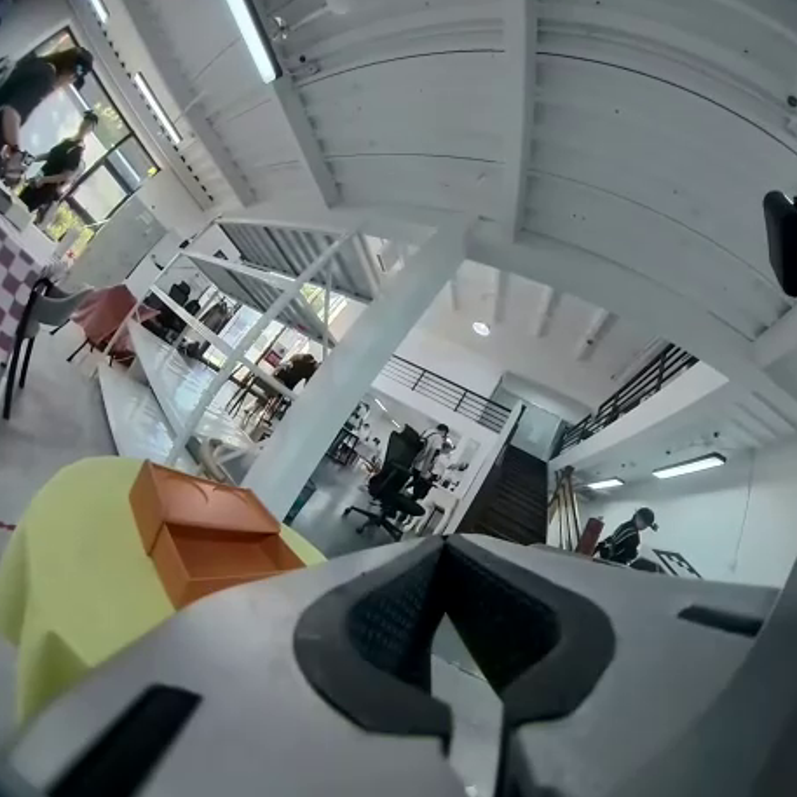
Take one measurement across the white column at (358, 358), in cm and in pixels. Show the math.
Physical size ≈ 30.1 cm
Edges: (338, 344), (378, 372)
Size in pixels = √((378 - 338)² + (372 - 344)²) = 49 px
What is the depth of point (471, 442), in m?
7.243
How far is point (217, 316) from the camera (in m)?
4.722
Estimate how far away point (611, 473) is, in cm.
480.1
